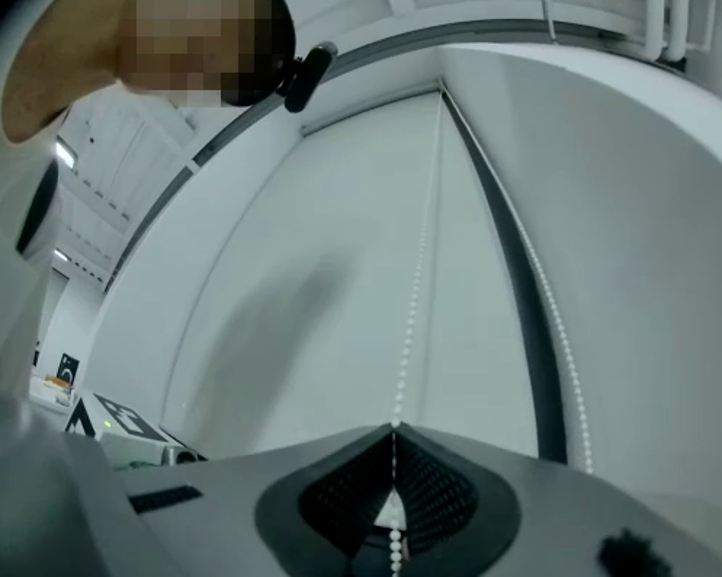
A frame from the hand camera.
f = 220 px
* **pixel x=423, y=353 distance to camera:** 22 cm
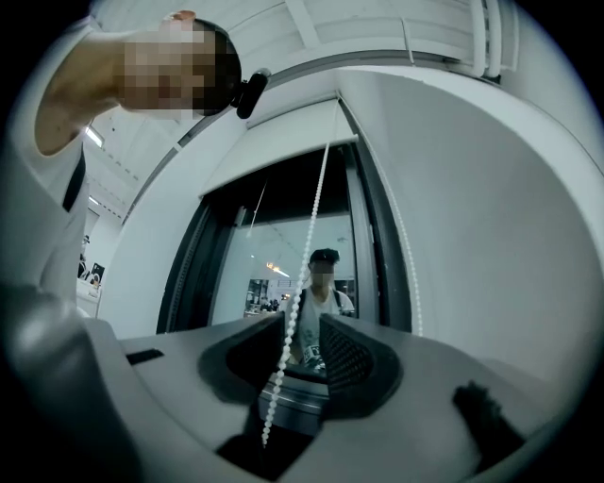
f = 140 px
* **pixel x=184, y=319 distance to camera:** 45 cm
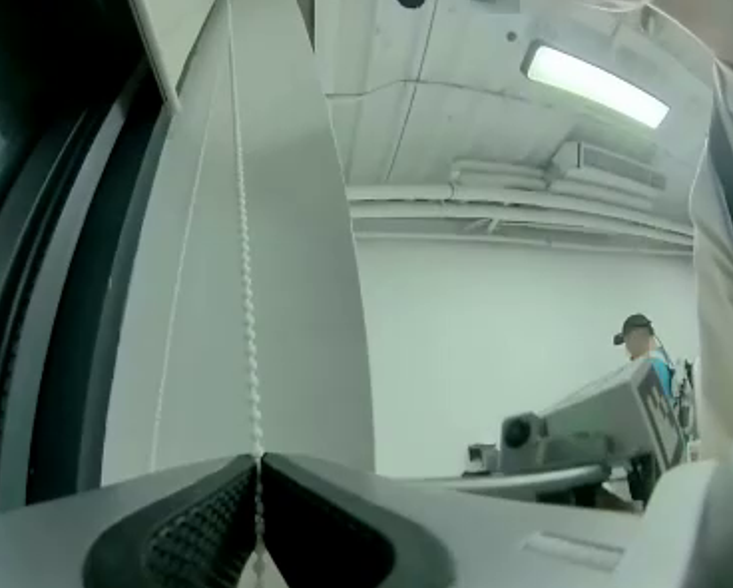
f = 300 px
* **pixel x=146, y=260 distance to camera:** 25 cm
